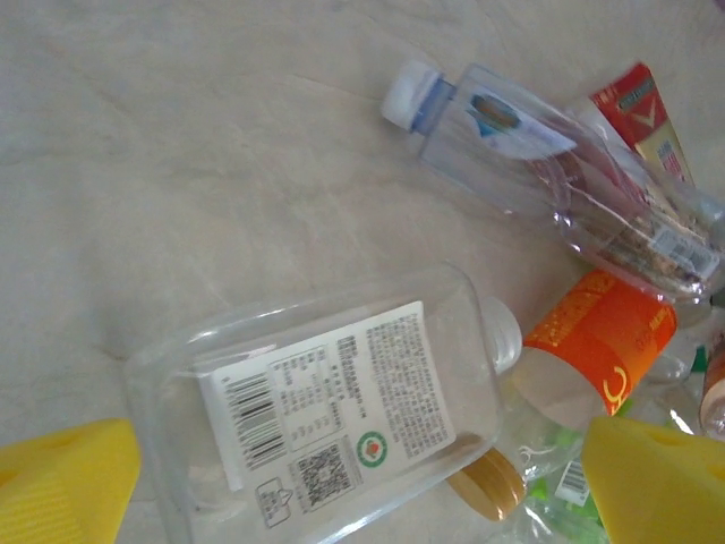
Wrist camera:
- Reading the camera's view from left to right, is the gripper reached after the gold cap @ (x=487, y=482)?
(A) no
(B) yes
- A
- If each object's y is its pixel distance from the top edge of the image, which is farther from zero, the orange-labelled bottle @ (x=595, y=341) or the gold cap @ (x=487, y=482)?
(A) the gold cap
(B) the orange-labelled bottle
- A
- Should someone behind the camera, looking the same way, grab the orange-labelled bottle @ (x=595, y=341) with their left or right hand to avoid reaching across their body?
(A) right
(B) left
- A
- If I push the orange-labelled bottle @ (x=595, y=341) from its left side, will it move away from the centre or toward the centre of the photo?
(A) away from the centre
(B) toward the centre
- A
